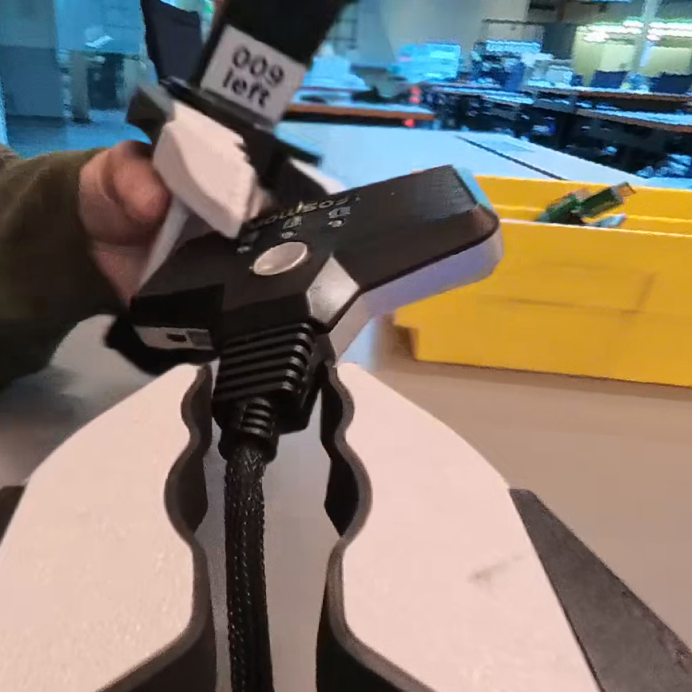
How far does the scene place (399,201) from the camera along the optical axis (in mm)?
165

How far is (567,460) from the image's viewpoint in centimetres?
35.8

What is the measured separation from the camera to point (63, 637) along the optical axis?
65 millimetres

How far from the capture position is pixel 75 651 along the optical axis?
2.51 inches

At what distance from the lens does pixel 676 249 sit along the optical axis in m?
0.42

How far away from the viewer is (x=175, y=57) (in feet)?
4.37

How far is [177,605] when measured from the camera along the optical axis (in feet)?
0.23
